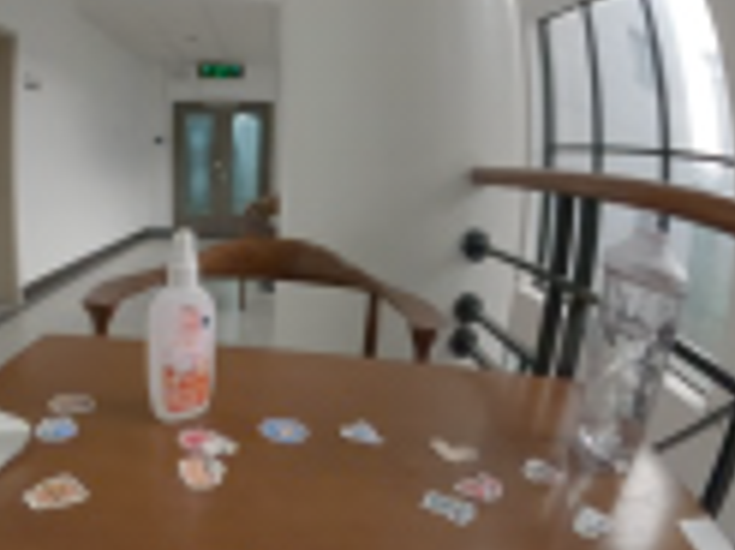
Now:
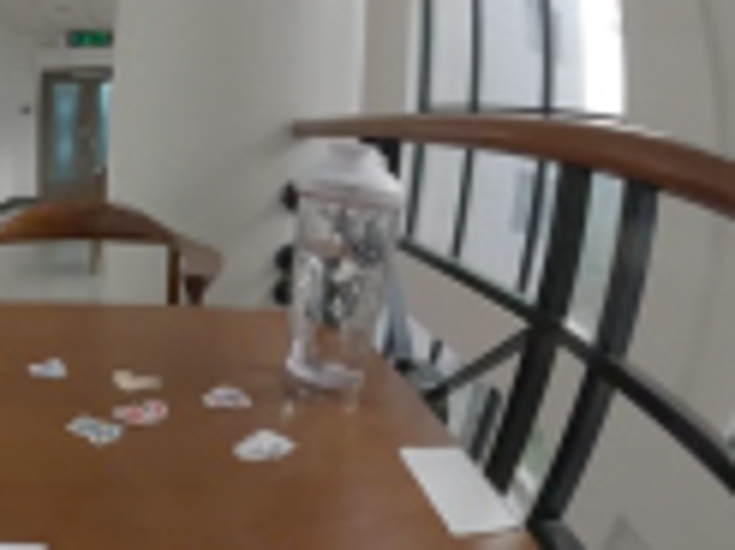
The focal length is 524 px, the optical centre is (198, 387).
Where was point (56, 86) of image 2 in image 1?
[188, 117]
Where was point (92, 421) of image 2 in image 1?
[439, 497]
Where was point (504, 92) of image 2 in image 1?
[625, 133]
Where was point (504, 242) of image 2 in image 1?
hidden
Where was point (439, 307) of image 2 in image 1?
hidden
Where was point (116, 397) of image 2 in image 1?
[445, 469]
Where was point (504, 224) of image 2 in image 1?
hidden
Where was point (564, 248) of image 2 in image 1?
out of view
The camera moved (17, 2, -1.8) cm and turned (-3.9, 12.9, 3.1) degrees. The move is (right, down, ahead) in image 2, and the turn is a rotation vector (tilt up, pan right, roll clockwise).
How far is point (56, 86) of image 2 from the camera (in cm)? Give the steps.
Same point in image 1: (188, 117)
Lens distortion: too large to triangulate
Depth ~ 622.3 cm
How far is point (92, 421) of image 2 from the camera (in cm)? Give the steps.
Same point in image 1: (439, 497)
Lens distortion: too large to triangulate
Depth ~ 38.1 cm
